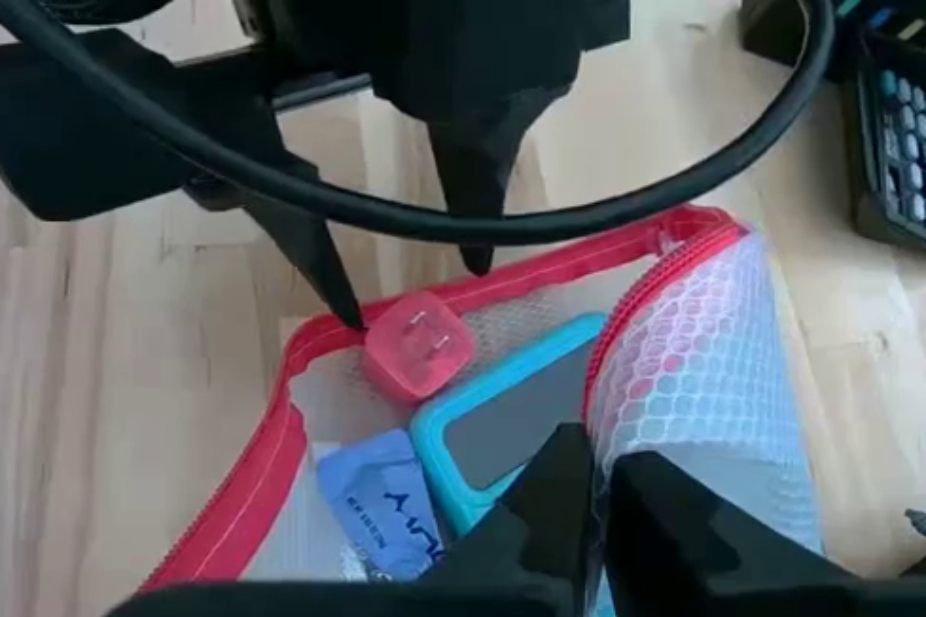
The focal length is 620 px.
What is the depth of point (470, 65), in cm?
12.4
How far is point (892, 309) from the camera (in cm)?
36.4
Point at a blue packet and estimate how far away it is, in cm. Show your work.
Location: (370, 475)
Edges: (342, 526), (428, 496)
Apparent size = √((428 - 342)² + (526 - 496)²) = 91 px
Actual size ≈ 3.2 cm
Depth = focal length × actual size / apparent size = 620 × 3.2 / 91 = 21.8 cm
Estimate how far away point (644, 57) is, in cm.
36.2
